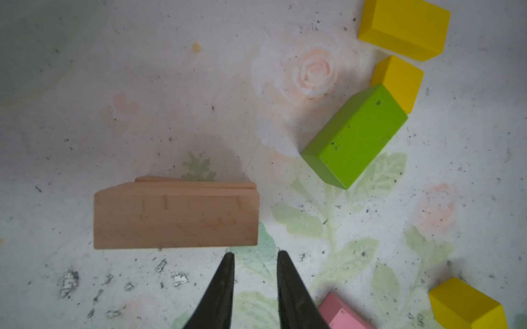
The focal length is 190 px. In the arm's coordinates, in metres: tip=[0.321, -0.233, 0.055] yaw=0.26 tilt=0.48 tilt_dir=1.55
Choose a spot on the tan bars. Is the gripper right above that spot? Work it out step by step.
Tan bars: pixel (175, 219)
Spot straight below the gripper: (246, 231)
Gap right in the image: about -0.038 m
Gap up in the image: about 0.024 m
Image right, in the arm's axes = (cos(yaw), sin(yaw)) = (cos(0.26), sin(0.26)) = (0.966, 0.257)
Image up, in the arm's axes = (-sin(yaw), cos(yaw)) = (-0.257, 0.966)
Move = gap right * image right + gap up * image up = -0.038 * (0.966, 0.257) + 0.024 * (-0.257, 0.966) = (-0.043, 0.013) m
Target = tip + move = (0.321, -0.233) + (-0.043, 0.013) = (0.278, -0.220) m
Length of the move = sqrt((-0.043)^2 + 0.013^2) = 0.045 m
Lined up (within 0.02 m)? 0.045 >= 0.02, so no
